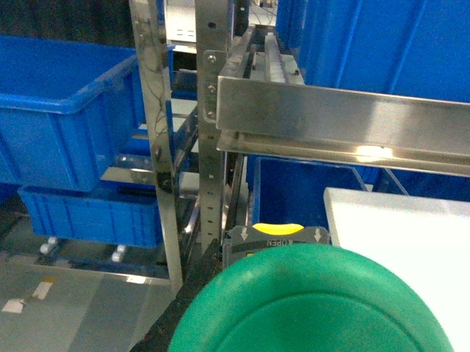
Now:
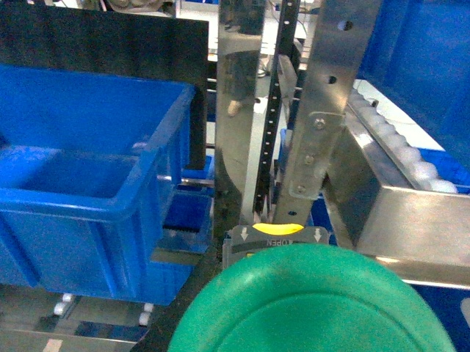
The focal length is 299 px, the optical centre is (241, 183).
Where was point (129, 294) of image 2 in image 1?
[86, 178]
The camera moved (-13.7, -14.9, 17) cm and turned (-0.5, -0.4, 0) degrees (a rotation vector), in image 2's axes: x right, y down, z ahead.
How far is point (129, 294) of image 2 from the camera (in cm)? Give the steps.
Match in image 1: (86, 178)
Lens distortion: small
Without the rotation = (86, 178) rotated by (0.5, 0.4, 0) degrees = (89, 175)
Shift in y = 175 - 294 = -119 px
Pixels from centre = 175 - 183 = -8 px
Depth = (focal length * move down - pixels from centre * move ahead) / shift = (299 * (-14.9) - (-8) * 17) / (-119) = (-4455.1 - (-136)) / (-119) = -4319.1 / (-119) = 36.3 cm
